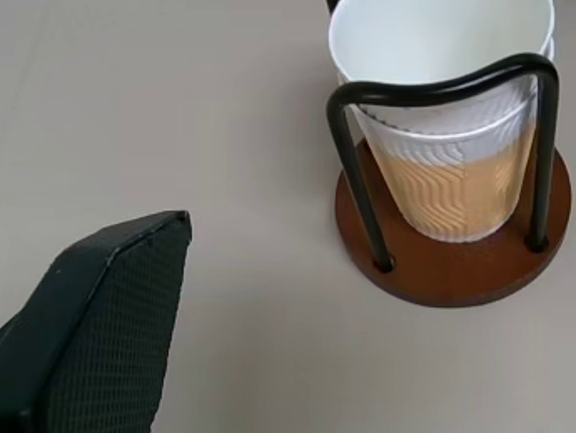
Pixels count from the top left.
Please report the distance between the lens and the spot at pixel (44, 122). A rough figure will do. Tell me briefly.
Seen from the camera, the spot at pixel (44, 122) lies at a depth of 39 cm.
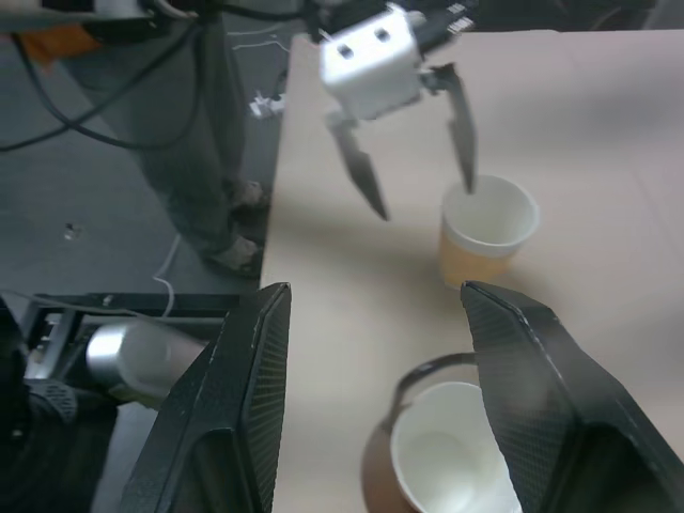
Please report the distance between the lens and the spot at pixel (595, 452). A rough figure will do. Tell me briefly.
Seen from the camera, the spot at pixel (595, 452) lies at a depth of 6 cm.
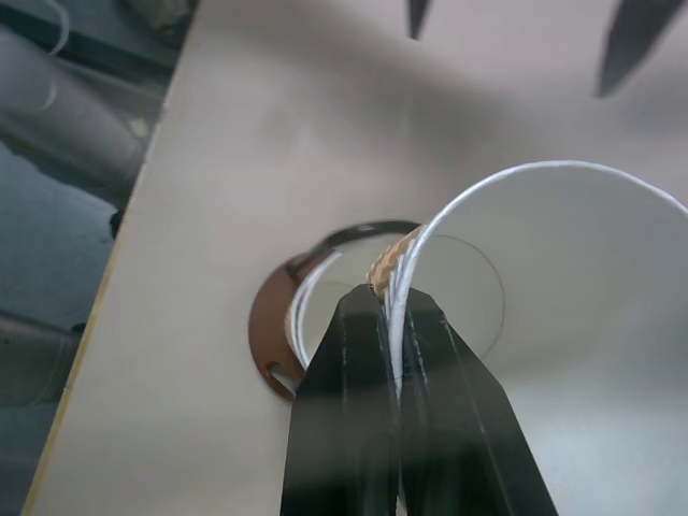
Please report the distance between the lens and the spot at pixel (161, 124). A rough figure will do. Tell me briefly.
Seen from the camera, the spot at pixel (161, 124) lies at a depth of 28 cm.
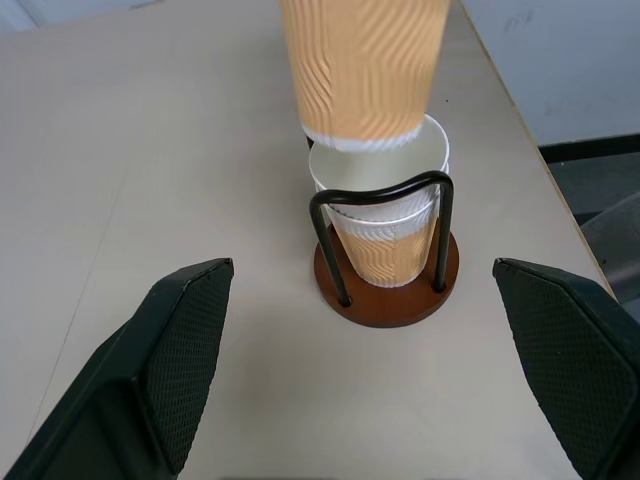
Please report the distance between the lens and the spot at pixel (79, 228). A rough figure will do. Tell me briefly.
Seen from the camera, the spot at pixel (79, 228) lies at a depth of 37 cm.
